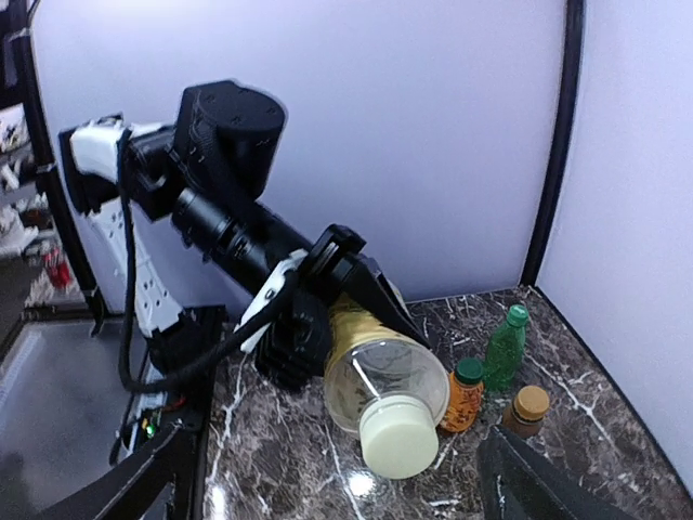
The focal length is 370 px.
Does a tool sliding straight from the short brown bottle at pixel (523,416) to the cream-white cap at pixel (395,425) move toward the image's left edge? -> yes
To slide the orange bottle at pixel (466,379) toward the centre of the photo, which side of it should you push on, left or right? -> right
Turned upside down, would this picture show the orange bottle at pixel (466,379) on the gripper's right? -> no
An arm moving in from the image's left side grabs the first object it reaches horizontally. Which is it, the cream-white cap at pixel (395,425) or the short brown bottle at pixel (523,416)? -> the cream-white cap
